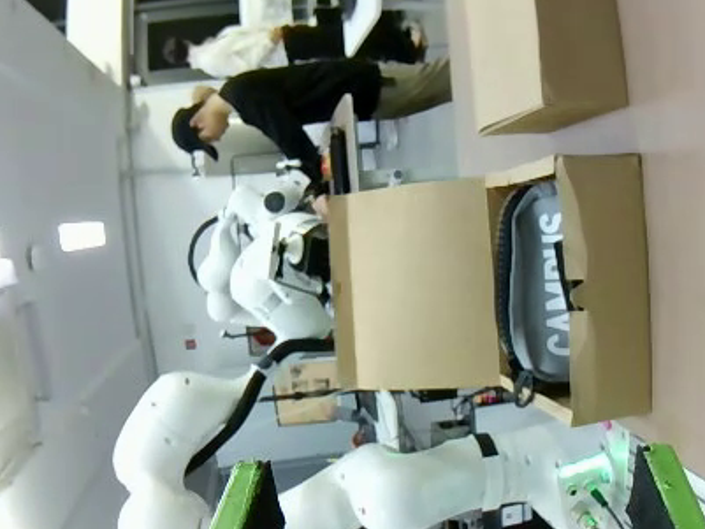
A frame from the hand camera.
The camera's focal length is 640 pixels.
From where the picture was taken, the box at 617,275 is about 0.55 m away.
The surface at 2,271 is at a depth of 2.88 m.
Out of the surface at 25,463 and the surface at 87,371, the one further from the camera is the surface at 87,371.
Looking through the camera, the surface at 484,62 is about 0.65 m away.
Of the two, the surface at 551,64 and the surface at 162,181, the farther is the surface at 162,181.
Measured from the camera, the surface at 143,206 is 5.38 m away.
